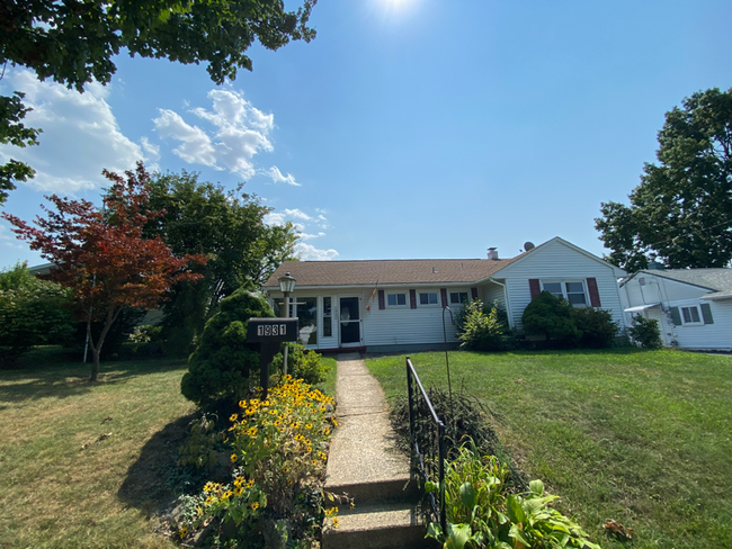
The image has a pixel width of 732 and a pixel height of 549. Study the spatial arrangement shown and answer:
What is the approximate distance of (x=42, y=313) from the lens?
10.6 meters

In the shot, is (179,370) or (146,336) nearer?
(179,370)

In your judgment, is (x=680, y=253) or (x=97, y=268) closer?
(x=97, y=268)

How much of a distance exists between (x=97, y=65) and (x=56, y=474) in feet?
15.1

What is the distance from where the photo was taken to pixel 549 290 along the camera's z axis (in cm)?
1327

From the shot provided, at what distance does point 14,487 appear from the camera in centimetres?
324

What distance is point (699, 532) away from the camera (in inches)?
101

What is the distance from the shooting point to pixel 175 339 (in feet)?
41.2

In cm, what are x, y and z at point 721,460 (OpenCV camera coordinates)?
(383, 201, 341)

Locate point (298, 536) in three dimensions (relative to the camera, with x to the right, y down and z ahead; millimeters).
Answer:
(-585, 2286, 2756)

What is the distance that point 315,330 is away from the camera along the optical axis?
1256cm

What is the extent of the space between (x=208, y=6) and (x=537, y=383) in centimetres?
758

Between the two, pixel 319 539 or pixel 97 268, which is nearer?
pixel 319 539

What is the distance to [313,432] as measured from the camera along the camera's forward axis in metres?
3.15

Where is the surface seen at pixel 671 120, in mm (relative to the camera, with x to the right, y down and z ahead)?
(25513, -12827, 26344)

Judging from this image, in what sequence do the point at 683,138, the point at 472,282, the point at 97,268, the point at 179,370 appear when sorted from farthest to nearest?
1. the point at 683,138
2. the point at 472,282
3. the point at 179,370
4. the point at 97,268

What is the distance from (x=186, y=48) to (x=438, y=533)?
213 inches

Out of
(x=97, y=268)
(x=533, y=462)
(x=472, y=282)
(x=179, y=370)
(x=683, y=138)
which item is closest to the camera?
(x=533, y=462)

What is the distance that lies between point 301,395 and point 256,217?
693 inches

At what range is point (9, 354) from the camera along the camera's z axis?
33.4ft

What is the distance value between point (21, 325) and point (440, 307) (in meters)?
14.5

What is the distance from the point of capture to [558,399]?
199 inches

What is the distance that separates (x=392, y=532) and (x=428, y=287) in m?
11.2
